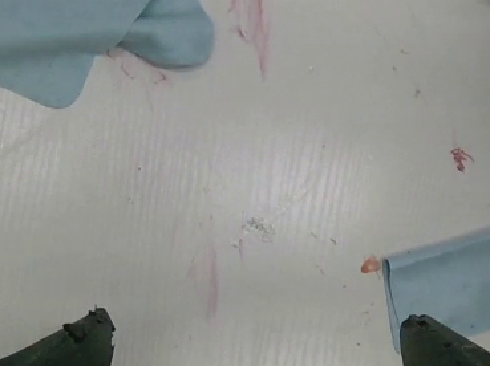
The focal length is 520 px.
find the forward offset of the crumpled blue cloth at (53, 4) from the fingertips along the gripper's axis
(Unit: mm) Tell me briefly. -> Close to 154 millimeters.
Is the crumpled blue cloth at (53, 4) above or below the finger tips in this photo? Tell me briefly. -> In the photo, the crumpled blue cloth at (53, 4) is above the finger tips.
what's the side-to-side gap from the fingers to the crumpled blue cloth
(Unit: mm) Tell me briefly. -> About 95 millimeters to the left, I think.
